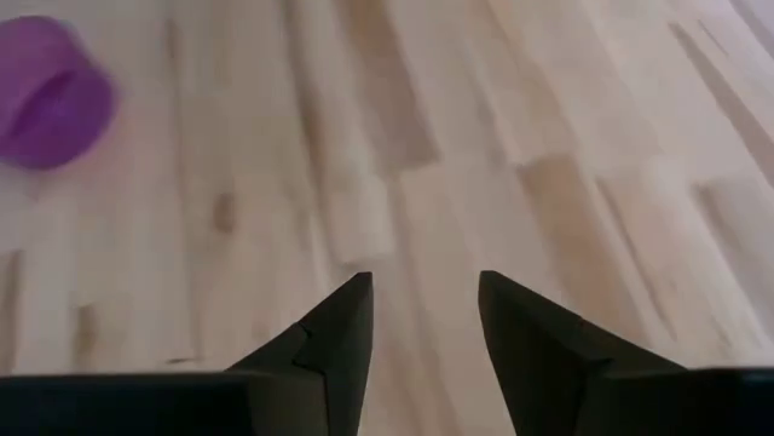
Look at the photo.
From the fingertips, how far forward (along the gripper axis) is the purple bowl seen at [39, 56]?
Answer: about 10.1 inches
What is the lateral distance, with direction, from the gripper tips to the purple bowl seen at [39, 56]?
Answer: left by 12.1 inches
